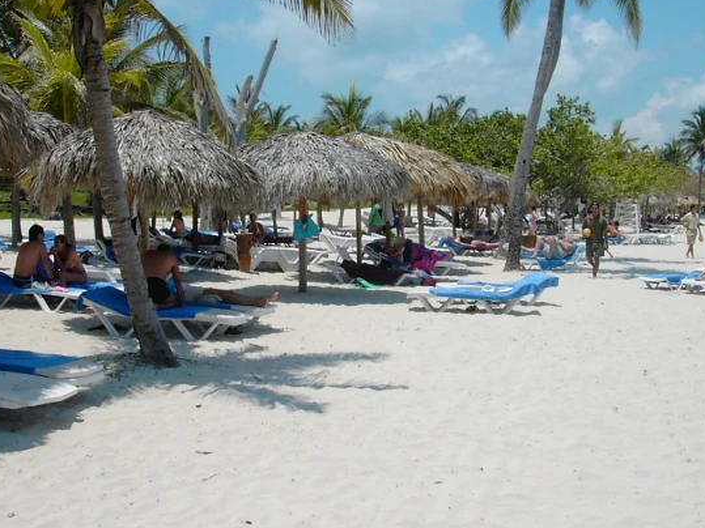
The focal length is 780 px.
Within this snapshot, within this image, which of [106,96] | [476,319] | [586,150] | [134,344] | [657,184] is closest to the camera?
[106,96]

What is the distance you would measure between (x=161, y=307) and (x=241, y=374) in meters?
2.01

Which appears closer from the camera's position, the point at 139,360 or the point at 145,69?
the point at 139,360

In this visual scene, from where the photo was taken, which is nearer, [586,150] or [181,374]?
[181,374]

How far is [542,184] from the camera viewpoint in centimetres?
2368

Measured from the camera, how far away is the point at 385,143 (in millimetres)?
16117

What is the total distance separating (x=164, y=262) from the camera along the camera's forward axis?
8.62 meters

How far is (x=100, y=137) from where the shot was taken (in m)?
6.57

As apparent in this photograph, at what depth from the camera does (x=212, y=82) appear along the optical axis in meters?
7.48

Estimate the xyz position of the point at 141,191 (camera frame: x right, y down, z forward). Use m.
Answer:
(-2.70, -0.93, 9.99)

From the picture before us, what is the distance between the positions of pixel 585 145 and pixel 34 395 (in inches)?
803

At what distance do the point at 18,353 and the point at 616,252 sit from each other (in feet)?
75.7

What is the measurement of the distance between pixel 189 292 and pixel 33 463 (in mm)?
4503

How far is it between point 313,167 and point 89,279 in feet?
13.1

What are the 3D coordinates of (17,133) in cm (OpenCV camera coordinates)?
(-329, -128, 764)

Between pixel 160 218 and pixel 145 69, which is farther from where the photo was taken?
pixel 160 218

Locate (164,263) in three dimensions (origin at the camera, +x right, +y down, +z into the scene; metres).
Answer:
(-2.07, -0.01, 8.61)

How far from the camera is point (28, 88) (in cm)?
1746

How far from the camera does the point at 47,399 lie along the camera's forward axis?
5.09m

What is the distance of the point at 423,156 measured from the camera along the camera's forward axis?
16738 mm

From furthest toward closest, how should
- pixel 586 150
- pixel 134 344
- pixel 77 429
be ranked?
pixel 586 150
pixel 134 344
pixel 77 429

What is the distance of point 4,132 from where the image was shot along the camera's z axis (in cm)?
731

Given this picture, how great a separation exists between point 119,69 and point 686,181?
202 ft
